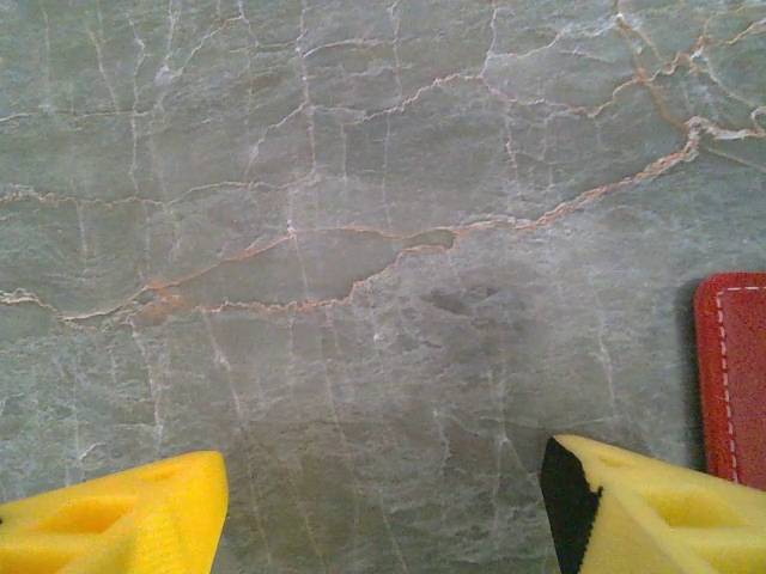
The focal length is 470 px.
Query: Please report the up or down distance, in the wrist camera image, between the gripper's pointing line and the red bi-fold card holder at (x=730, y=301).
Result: Up by 3.1 cm.
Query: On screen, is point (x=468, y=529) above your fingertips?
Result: No.
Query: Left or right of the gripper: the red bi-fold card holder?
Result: Right.
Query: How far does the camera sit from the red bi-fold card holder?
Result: 8.9 cm.
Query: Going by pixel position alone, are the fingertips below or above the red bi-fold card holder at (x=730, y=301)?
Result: Below.
